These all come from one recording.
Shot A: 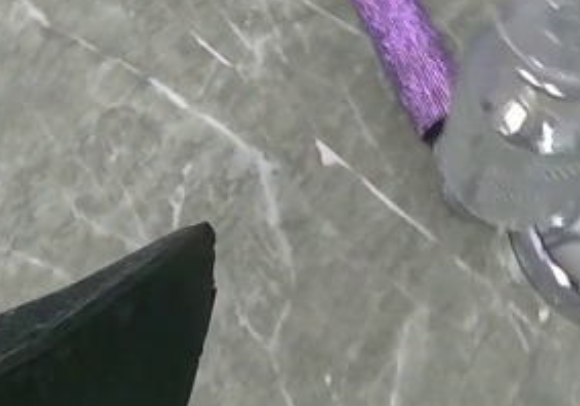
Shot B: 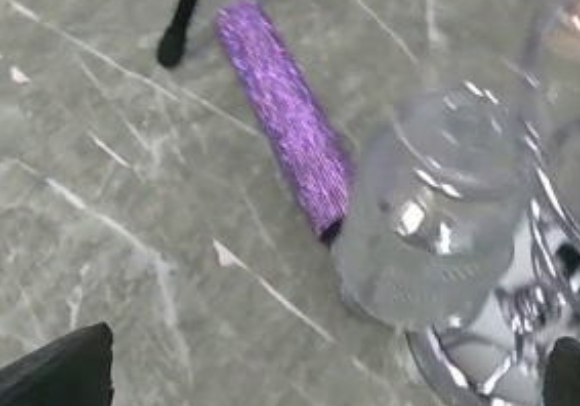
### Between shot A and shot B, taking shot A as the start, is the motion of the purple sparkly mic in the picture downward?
Yes

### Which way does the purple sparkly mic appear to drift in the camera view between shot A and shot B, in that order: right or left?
Left

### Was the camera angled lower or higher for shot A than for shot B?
Lower

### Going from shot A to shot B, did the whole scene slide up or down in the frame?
Down

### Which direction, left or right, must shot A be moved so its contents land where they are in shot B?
Left

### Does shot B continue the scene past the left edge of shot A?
No

